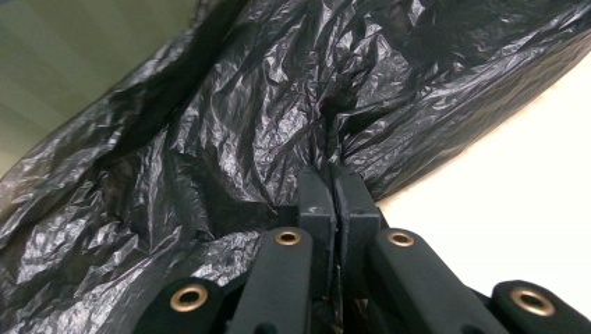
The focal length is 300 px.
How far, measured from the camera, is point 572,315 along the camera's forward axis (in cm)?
5.1

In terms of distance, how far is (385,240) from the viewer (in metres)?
0.069

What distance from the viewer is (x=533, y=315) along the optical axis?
0.167 feet

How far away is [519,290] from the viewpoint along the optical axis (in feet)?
0.183

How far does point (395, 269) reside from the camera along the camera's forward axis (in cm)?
6.0

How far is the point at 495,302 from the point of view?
0.181 feet

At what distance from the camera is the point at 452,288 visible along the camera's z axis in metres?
0.054

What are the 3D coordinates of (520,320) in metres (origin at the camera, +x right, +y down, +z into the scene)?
(0.038, 0.026, 0.050)

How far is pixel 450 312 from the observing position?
4.9 cm

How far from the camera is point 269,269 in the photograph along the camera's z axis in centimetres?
6.1
